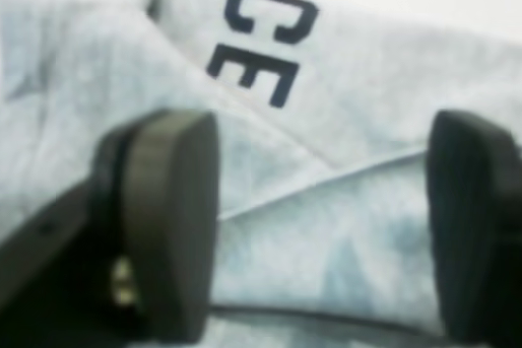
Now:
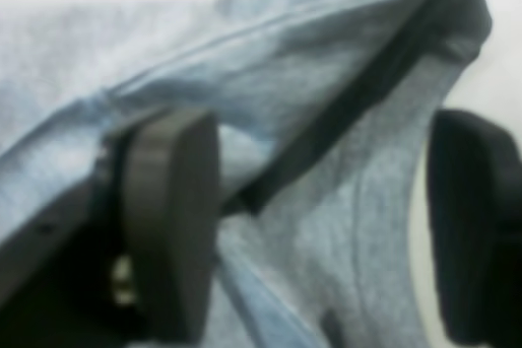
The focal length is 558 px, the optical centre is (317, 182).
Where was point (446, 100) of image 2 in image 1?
out of view
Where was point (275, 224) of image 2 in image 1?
out of view
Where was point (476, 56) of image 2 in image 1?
out of view
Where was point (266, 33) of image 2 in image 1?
out of view
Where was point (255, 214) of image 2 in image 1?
out of view
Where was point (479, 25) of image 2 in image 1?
out of view
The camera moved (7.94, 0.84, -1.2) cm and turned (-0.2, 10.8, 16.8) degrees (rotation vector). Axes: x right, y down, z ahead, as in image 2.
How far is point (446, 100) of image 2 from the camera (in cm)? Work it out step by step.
In image 1: out of view, so can't triangulate
Depth by eye ≈ 20.3 cm
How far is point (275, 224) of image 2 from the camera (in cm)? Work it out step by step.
In image 1: out of view, so can't triangulate
Depth by eye ≈ 20.1 cm
